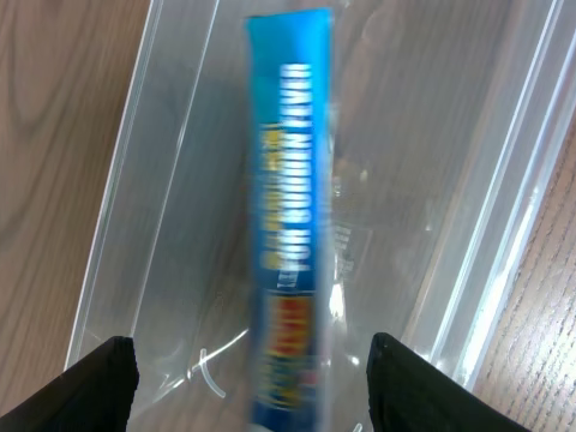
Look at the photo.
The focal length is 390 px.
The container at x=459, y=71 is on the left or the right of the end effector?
Right.
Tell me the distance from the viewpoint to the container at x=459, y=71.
About 192 millimetres.
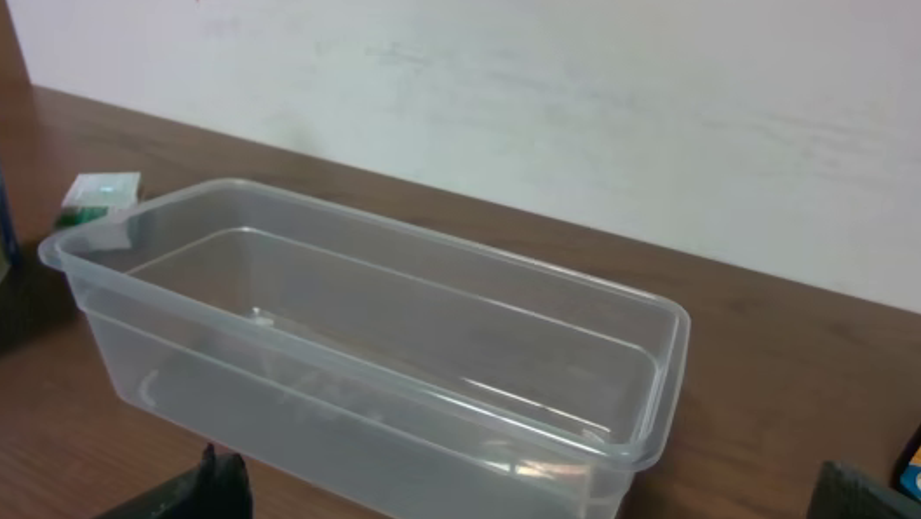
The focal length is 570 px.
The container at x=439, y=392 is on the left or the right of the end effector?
Left.
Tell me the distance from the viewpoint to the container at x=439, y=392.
About 226 millimetres.
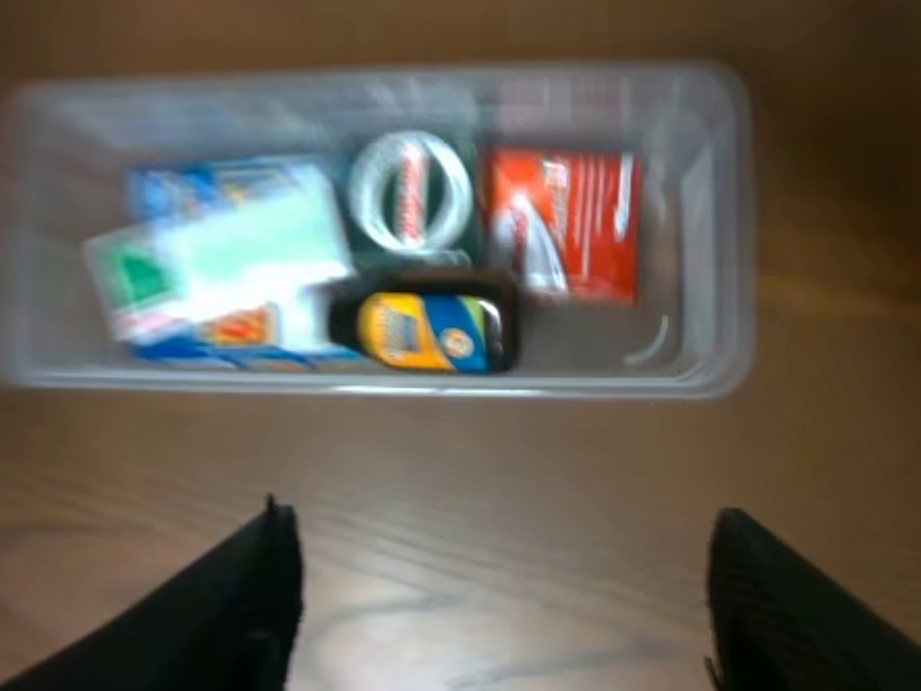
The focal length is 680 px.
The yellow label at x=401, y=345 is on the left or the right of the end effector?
Left.
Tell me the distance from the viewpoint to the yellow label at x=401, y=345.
About 314 millimetres.
